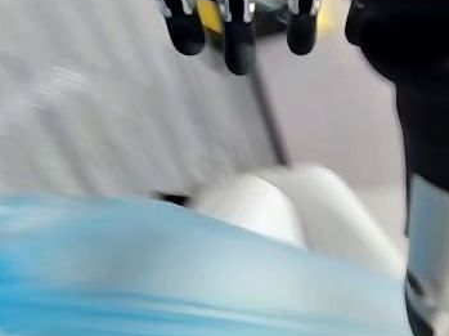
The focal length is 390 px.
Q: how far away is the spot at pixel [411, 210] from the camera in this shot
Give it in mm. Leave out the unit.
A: 75
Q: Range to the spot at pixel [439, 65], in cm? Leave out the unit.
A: 4.8
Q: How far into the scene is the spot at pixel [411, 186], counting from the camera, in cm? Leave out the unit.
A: 7.2
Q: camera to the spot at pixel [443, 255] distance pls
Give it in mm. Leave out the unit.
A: 72
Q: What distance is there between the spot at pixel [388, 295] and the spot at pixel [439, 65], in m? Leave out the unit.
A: 0.197
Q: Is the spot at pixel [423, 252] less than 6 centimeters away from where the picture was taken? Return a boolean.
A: false
